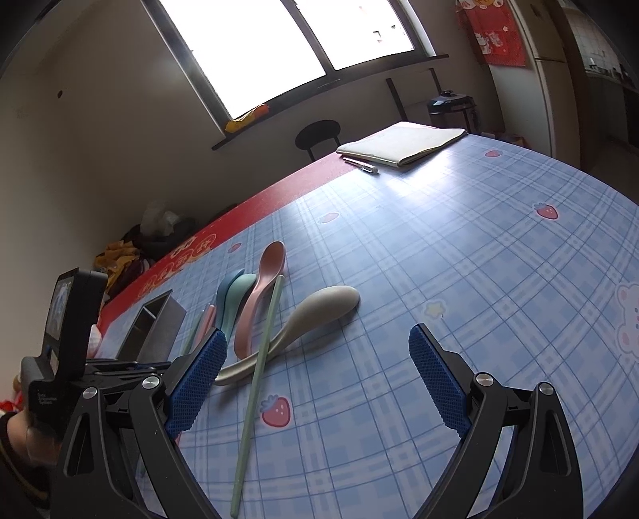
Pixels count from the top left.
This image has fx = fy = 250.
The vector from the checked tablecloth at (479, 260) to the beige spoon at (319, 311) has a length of 0.136 m.
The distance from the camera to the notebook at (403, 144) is 0.405 m.
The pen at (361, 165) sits 0.419 m from the camera.
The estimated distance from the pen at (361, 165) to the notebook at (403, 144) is 0.096 m.
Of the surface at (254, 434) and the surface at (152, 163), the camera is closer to the surface at (254, 434).
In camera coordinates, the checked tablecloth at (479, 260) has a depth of 0.166 m.
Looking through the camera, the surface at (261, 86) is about 1.126 m away.
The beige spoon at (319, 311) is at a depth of 0.190 m.
